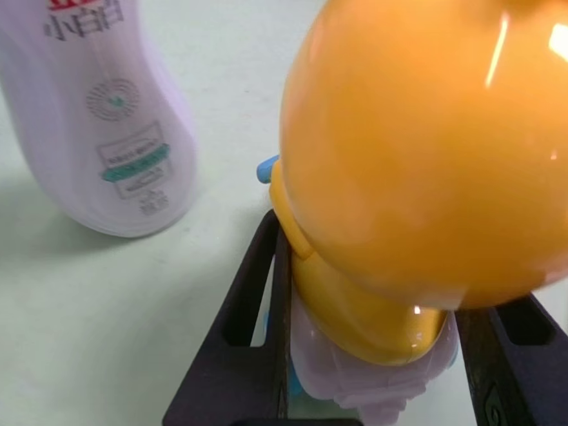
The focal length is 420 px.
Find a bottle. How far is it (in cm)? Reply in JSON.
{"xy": [103, 126], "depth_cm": 10.0}
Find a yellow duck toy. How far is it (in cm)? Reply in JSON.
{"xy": [481, 121], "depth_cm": 6.5}
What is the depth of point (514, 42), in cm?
6.4
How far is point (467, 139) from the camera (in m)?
0.065
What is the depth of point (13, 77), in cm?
8.9
